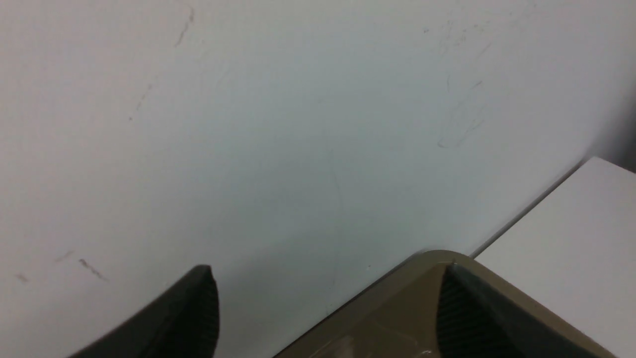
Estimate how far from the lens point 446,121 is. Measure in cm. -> 29.2 cm.
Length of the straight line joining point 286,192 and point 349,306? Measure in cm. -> 14.7 cm.
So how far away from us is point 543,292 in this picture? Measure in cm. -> 50.0 cm.
